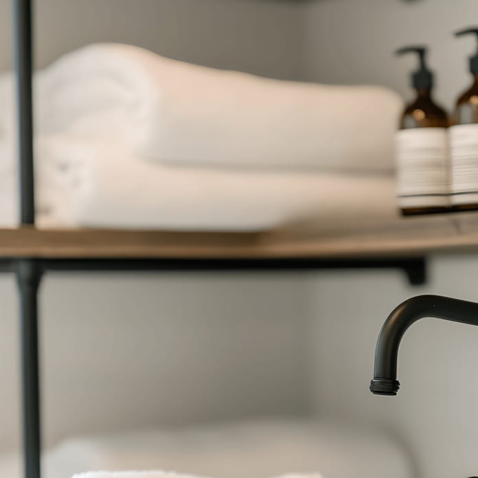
Operator: What would a ruler say the folded white towel near [191, 193] is, lengthwise? (Unit: metres)
Robot: 0.37 metres end to end.
Operator: What depth does the camera see the black vertical metal pipe near [23, 53] at? (Unit: metres)
Robot: Roughly 1.91 metres.
Operator: Report the depth value at the folded white towel near [191, 193]. (Unit: metres)
Robot: 1.97 metres, roughly.
Operator: Roughly how far is the black vertical metal pipe near [23, 53] from the folded white towel near [191, 193] in the actual scene? (Unit: metres)
Robot: Around 0.20 metres.
